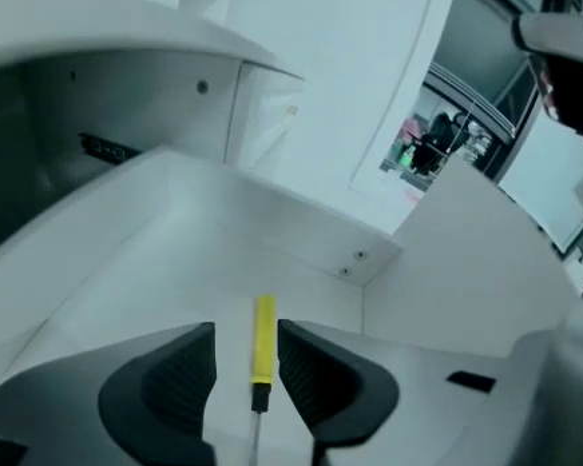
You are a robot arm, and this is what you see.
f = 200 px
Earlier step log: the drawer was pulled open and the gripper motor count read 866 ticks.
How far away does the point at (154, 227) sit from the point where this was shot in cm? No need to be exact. 20 cm
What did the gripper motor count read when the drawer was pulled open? The gripper motor count read 866 ticks.
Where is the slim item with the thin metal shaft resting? It is inside the open white drawer, between the gripper's two fingers.
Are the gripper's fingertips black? Yes, both of the gripper's fingertips are black.
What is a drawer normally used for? A drawer is normally used for storing things inside a piece of furniture.
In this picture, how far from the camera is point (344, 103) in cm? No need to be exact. 88 cm
